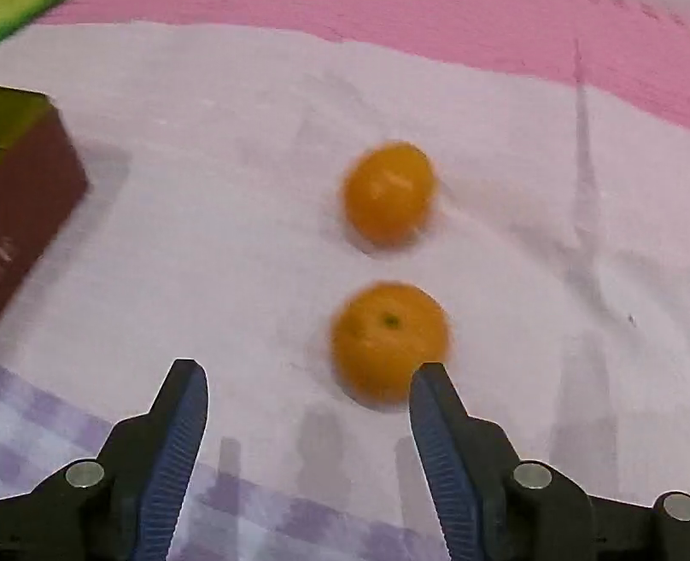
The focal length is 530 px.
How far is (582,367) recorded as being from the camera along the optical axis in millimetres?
175

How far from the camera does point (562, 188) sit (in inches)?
8.64

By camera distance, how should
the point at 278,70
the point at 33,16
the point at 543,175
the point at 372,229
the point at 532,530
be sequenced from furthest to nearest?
the point at 33,16, the point at 278,70, the point at 543,175, the point at 372,229, the point at 532,530

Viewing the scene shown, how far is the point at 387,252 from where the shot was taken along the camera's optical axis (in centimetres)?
20.6

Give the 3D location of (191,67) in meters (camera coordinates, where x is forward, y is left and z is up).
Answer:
(0.281, 0.089, 0.125)

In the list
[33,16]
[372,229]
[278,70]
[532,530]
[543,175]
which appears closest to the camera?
[532,530]

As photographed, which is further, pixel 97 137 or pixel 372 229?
pixel 97 137

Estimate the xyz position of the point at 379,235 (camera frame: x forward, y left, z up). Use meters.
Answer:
(0.197, -0.013, 0.017)

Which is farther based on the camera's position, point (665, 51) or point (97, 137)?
point (665, 51)

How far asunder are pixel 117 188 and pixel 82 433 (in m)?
0.12

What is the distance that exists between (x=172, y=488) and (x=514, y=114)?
23.8cm

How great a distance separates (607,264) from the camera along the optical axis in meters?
0.19

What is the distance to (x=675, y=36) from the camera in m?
0.31

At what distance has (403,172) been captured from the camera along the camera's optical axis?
0.623 ft

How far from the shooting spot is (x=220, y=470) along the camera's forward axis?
0.16 meters

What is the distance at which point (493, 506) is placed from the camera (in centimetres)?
7.3

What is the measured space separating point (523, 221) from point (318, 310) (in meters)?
0.09

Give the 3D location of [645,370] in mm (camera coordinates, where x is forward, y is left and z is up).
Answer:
(171, -112, -35)

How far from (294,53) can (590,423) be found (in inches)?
9.71

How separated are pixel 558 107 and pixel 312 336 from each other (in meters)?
0.18

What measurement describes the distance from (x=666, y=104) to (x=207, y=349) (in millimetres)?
289

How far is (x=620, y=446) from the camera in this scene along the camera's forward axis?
15.7 cm

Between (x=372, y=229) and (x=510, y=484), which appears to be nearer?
(x=510, y=484)
